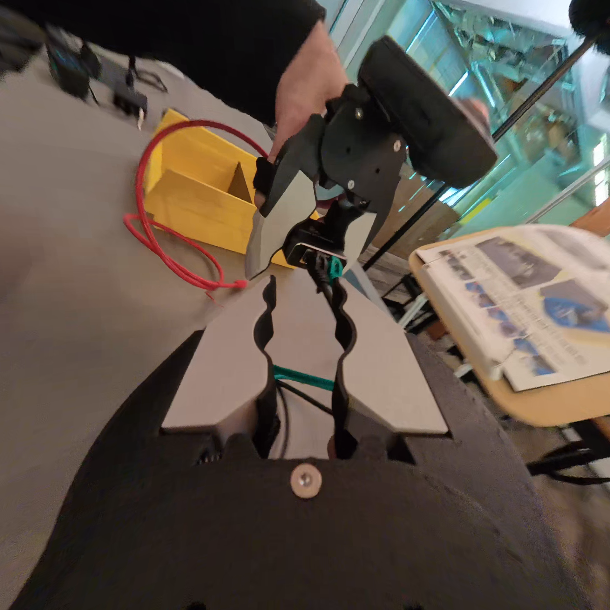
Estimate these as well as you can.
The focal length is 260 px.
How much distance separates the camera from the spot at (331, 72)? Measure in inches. ~7.5 in
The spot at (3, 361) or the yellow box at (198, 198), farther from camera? the yellow box at (198, 198)
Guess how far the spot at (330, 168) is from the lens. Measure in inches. ~7.0 in
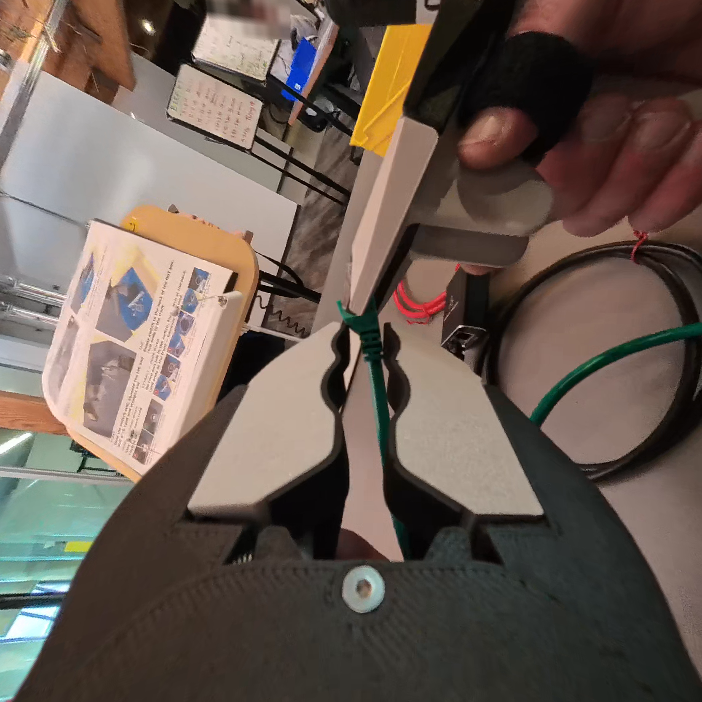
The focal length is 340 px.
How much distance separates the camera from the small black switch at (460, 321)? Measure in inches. ~9.5 in
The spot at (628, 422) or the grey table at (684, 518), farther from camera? the spot at (628, 422)
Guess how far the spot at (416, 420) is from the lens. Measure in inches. ~3.2 in
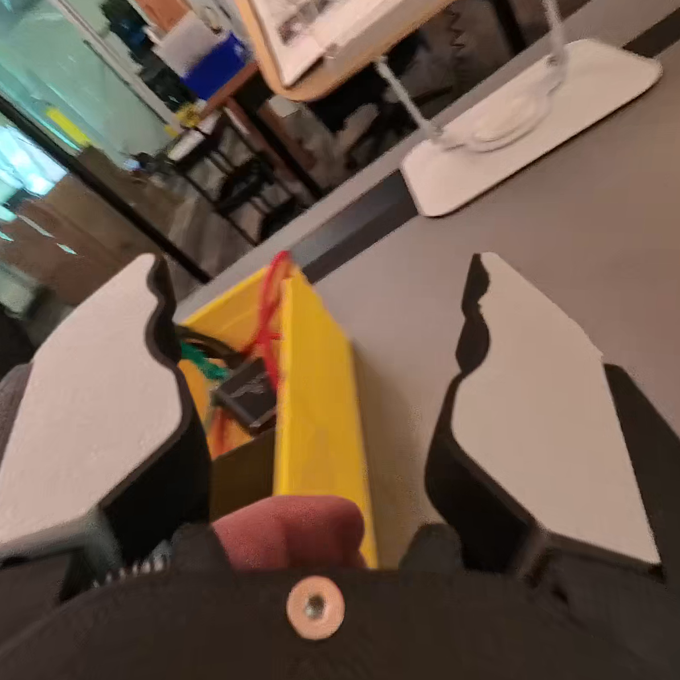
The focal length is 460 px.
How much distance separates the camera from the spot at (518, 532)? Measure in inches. ~2.6 in
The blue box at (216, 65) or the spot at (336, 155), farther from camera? the spot at (336, 155)
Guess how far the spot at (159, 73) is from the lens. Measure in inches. ~148.3 in
